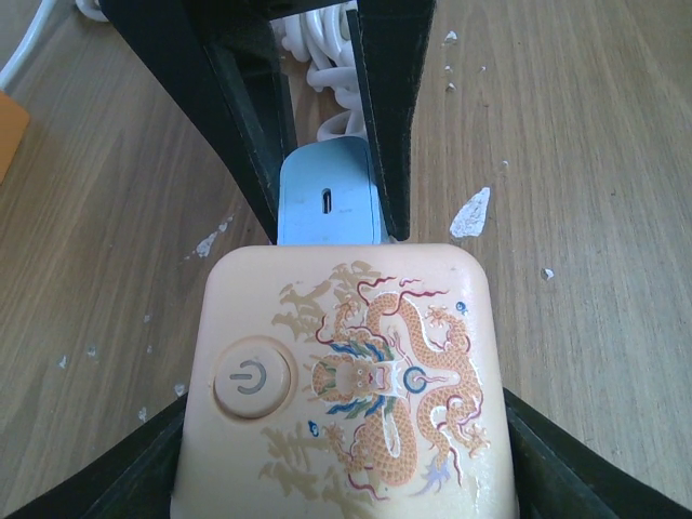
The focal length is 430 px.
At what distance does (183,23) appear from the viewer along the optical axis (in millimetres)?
90

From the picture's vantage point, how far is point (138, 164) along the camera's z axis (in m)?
0.24

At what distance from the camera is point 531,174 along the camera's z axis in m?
0.19

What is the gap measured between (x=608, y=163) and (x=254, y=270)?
0.17 metres

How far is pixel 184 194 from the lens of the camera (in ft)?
0.73

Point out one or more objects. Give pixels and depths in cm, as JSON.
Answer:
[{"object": "tan dragon-printed plastic cube", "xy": [346, 378], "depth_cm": 7.2}]

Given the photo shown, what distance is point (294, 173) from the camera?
120 millimetres

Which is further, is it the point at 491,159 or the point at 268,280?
the point at 491,159

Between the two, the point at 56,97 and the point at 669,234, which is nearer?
the point at 669,234

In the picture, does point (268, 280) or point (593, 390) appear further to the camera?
point (593, 390)

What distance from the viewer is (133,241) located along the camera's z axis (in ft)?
0.70

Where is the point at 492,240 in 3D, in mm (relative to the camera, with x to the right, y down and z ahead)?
(63, -10, 180)

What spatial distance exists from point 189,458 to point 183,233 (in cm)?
15.9

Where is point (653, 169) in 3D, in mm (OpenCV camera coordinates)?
(133, -41, 180)

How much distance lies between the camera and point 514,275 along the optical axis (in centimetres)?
17.2

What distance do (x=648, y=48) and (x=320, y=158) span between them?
7.67 inches

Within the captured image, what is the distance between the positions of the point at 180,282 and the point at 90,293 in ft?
0.16

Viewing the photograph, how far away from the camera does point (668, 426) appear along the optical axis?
0.462 ft
